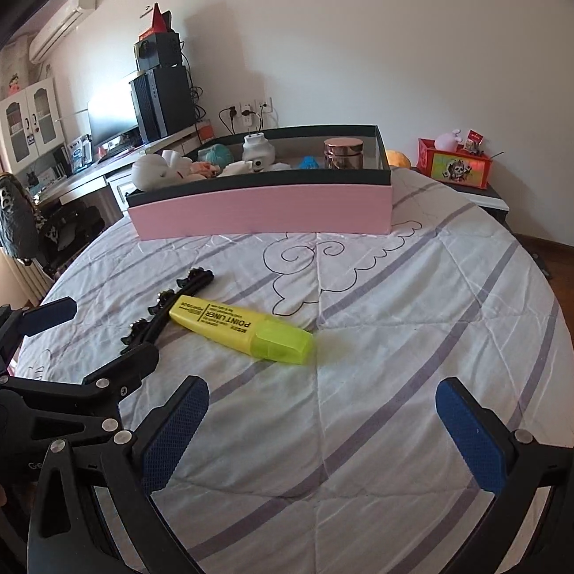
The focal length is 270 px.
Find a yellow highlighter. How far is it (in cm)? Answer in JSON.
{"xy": [255, 334], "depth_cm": 14.8}
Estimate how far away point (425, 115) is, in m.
1.035
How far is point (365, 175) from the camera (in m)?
0.200
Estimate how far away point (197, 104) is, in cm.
109.6
